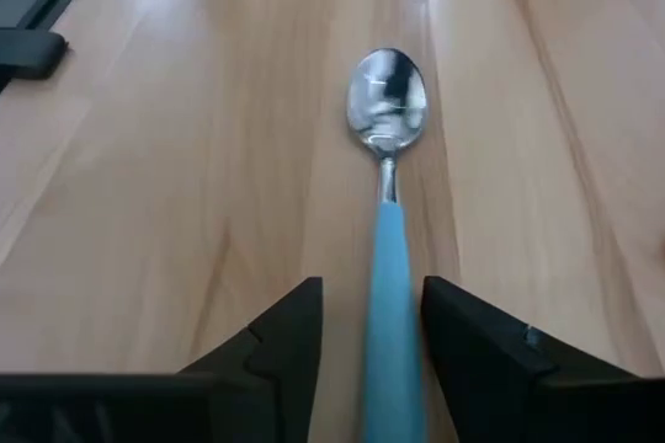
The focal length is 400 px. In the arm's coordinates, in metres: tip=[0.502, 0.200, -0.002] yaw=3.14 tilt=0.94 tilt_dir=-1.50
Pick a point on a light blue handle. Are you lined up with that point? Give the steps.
Light blue handle: pixel (393, 363)
Spot straight below the gripper: (374, 291)
Error right in the image ≈ 0.003 m
Error up in the image ≈ -0.022 m
Image right, in the arm's axes = (cos(yaw), sin(yaw)) = (cos(3.14), sin(3.14)) = (-1.000, 0.002)
Image up, in the arm's axes = (-sin(yaw), cos(yaw)) = (-0.002, -1.000)
Move = error right * image right + error up * image up = 0.003 * (-1.000, 0.002) + (-0.022) * (-0.002, -1.000) = (-0.003, 0.022) m
New position = tip + move = (0.502, 0.200) + (-0.003, 0.022) = (0.499, 0.222) m
Distance to move = sqrt((-0.003)^2 + 0.022^2) = 0.022 m
Lined up (within 0.02 m)? 0.022 >= 0.02, so no
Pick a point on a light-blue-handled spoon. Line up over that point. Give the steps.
Light-blue-handled spoon: pixel (387, 97)
Spot straight below the gripper: (374, 291)
Error right in the image ≈ 0.007 m
Error up in the image ≈ 0.064 m
Image right, in the arm's axes = (cos(yaw), sin(yaw)) = (cos(3.14), sin(3.14)) = (-1.000, 0.002)
Image up, in the arm's axes = (-sin(yaw), cos(yaw)) = (-0.002, -1.000)
Move = error right * image right + error up * image up = 0.007 * (-1.000, 0.002) + 0.064 * (-0.002, -1.000) = (-0.007, -0.064) m
New position = tip + move = (0.502, 0.200) + (-0.007, -0.064) = (0.495, 0.136) m
Distance to move = sqrt((-0.007)^2 + (-0.064)^2) = 0.064 m
Lined up already (within 0.02 m)? 0.064 >= 0.02, so no
